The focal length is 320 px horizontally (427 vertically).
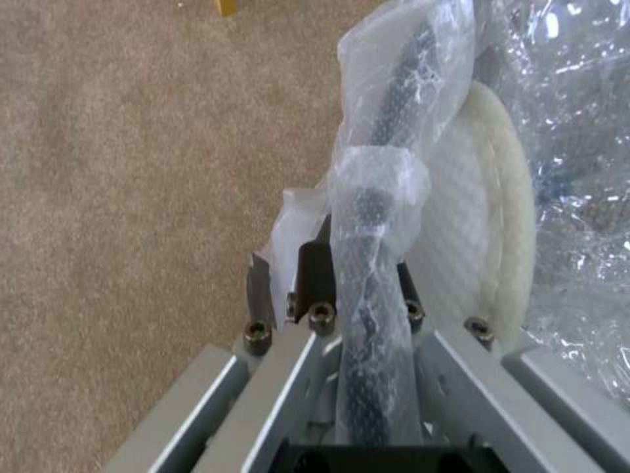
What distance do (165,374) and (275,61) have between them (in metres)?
0.367

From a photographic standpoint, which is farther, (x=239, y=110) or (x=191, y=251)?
(x=239, y=110)

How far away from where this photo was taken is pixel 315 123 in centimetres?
46.7

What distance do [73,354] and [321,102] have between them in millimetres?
393

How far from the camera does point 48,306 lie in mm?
354

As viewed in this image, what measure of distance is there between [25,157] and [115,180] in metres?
0.118

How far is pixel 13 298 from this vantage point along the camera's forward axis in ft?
1.158

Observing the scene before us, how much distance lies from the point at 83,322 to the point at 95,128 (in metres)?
0.203

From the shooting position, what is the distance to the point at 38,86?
44.2 cm

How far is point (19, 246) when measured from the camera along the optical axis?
14.63 inches

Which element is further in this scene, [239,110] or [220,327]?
[239,110]

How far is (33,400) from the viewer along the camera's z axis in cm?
32.4

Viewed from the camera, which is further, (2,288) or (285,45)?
(285,45)

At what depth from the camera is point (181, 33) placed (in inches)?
19.60

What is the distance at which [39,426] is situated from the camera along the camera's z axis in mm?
318

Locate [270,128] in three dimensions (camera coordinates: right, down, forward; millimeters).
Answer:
(-63, -116, 457)

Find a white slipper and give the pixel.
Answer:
(485, 217)

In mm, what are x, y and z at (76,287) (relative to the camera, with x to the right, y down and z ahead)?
(-274, 44, 363)
